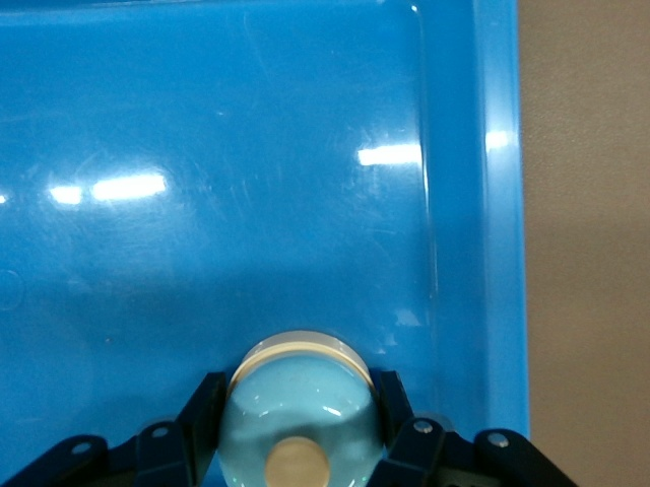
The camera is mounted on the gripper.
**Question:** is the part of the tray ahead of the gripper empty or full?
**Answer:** empty

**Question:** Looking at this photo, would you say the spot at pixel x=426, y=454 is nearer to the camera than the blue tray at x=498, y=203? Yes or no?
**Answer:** yes

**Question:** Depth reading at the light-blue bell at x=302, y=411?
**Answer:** approximately 12.6 cm

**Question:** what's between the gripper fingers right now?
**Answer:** A shiny light-blue dome with a beige rim and a beige round top, like a call bell.

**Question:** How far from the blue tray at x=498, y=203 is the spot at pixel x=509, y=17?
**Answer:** approximately 6.0 cm

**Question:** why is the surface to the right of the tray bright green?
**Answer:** It isn't green, the surface there is brown.

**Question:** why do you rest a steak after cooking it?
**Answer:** so it keeps its juices when cut

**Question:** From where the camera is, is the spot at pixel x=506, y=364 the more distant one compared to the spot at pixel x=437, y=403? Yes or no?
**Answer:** no

